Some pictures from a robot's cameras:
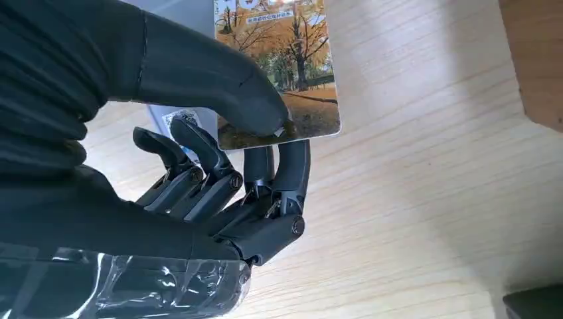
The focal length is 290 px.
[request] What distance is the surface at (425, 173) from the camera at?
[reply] 18.2 centimetres
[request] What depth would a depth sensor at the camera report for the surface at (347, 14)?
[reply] 15.5 centimetres
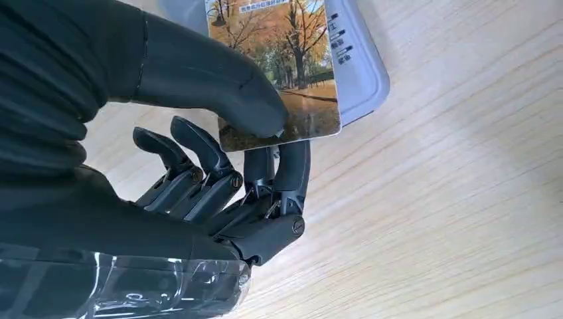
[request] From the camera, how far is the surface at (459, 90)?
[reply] 15.1 centimetres
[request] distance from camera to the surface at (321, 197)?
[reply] 18.4 centimetres
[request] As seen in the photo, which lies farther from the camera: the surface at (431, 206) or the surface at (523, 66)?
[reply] the surface at (431, 206)
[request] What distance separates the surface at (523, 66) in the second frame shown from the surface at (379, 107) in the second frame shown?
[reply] 7.2 centimetres
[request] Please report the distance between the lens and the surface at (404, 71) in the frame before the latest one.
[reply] 16.2 centimetres
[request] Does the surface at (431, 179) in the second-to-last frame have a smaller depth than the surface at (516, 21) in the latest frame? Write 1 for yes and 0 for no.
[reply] 0
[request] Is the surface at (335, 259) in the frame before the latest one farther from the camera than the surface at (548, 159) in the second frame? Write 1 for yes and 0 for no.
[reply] 1
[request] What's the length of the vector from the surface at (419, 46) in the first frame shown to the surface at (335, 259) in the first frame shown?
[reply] 15.4 centimetres
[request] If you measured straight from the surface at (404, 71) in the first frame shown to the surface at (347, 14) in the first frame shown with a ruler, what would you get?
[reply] 4.5 centimetres
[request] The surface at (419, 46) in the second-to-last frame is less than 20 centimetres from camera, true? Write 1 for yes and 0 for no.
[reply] 1
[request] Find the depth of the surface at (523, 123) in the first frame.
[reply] 16.3 centimetres
